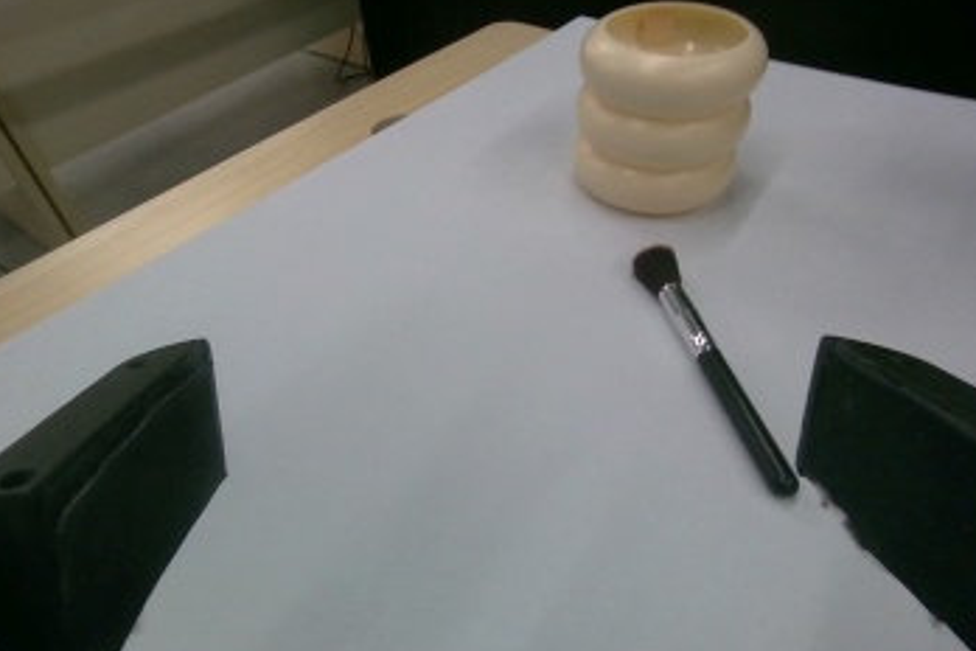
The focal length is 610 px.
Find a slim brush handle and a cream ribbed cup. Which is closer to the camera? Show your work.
Slim brush handle: at (733, 397), depth ≈ 26.9 cm
Cream ribbed cup: at (682, 57), depth ≈ 31.4 cm
Compare the depths: 26.9 < 31.4
Answer: slim brush handle
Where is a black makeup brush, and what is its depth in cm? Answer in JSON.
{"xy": [654, 265], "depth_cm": 32.9}
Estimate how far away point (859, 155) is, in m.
0.414
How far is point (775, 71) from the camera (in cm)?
51.1
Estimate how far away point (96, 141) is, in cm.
135.8
